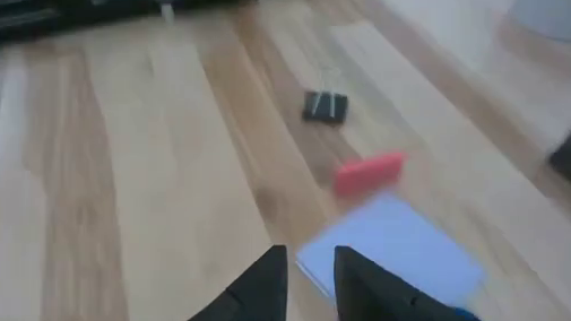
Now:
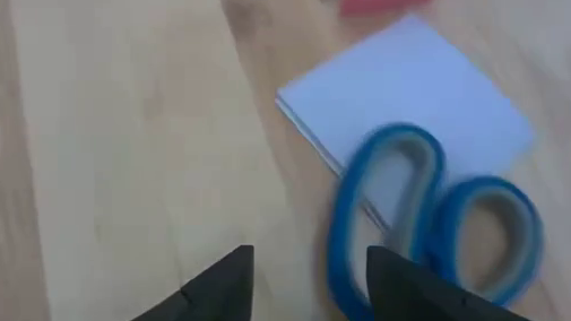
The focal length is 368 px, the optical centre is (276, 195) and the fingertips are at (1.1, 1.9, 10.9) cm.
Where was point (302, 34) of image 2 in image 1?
[309, 212]
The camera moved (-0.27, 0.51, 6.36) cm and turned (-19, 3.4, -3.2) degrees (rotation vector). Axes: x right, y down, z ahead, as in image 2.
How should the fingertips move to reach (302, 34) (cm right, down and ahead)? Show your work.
Match in image 1: (309, 212)
Lens distortion: small
Corrected for the turn = (309, 212) rotated by (19, -3.4, 3.2) degrees = (290, 89)
Disparity in y = 89 - 34 = 55 px
Pixels from centre = 89 - 195 = -106 px
Depth = (focal length * move down - pixels from centre * move ahead) / disparity = (368 * 0.51 - (-106) * 6.36) / 55 = (187.68 - (-674.16)) / 55 = 861.84 / 55 = 15.7 cm
Right of the camera = (x - centre x) * depth / focal length = (302 - 276) * 15.7 / 368 = 1.1 cm
Down from the camera = (y - centre y) * depth / focal length = (34 - 195) * 15.7 / 368 = -6.9 cm
From the fingertips = (right, down, depth) - fingertips = (1.1, -6.9, 15.7) - (1.1, 1.9, 10.9) = (0.0, -8.8, 4.8) cm
Between the fingers? no
